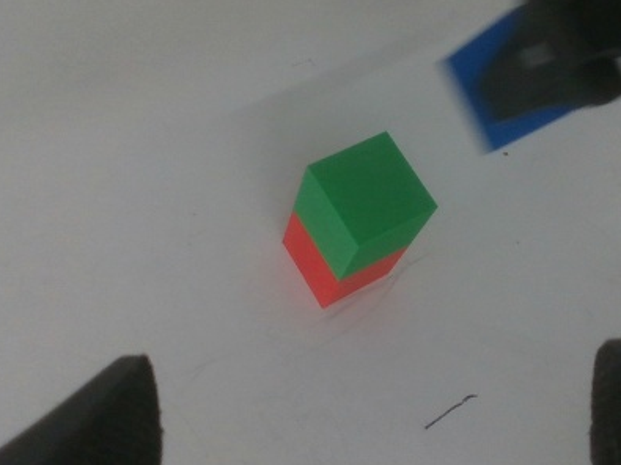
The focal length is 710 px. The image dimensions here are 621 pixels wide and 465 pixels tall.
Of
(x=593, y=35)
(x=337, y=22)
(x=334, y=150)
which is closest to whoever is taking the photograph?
(x=593, y=35)

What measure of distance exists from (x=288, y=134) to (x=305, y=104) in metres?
0.031

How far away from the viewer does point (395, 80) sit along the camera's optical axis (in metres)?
0.528

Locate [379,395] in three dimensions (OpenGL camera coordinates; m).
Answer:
(0.040, -0.094, -0.410)

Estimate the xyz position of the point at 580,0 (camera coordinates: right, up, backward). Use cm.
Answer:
(8.9, 7.6, -22.9)

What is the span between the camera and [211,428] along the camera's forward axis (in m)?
0.392

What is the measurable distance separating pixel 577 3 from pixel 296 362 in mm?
257

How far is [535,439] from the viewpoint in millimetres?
412

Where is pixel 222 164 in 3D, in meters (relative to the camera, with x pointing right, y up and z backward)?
(-0.058, 0.045, -0.471)

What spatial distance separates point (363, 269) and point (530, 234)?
0.150 m

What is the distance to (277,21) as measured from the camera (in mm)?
542

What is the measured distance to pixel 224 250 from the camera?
17.34 inches

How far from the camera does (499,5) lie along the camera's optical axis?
0.572 meters

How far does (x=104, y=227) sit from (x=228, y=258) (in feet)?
0.247

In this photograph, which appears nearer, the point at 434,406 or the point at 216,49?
the point at 434,406

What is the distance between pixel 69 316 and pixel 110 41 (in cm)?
20.8

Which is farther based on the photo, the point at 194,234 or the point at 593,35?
the point at 194,234

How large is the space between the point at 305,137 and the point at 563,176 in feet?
0.613

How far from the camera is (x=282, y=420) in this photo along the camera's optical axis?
397 millimetres

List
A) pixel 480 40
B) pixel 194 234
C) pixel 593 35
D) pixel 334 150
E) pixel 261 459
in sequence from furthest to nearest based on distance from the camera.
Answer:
pixel 334 150 → pixel 194 234 → pixel 261 459 → pixel 480 40 → pixel 593 35

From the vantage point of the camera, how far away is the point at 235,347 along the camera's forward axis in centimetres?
41.3

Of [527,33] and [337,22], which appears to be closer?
[527,33]

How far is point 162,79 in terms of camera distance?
1.640 feet
